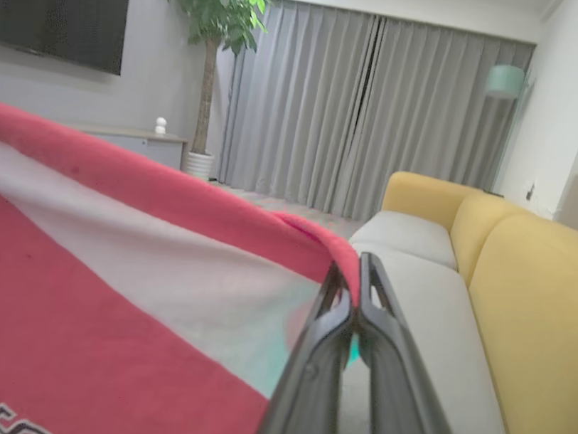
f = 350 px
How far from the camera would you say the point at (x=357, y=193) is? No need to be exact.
373 centimetres
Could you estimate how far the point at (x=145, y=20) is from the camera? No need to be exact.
292 centimetres
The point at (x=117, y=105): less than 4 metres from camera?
yes
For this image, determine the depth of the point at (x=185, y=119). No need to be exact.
357 centimetres
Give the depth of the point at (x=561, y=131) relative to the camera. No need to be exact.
168 centimetres
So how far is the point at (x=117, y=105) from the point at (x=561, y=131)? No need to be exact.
300 centimetres
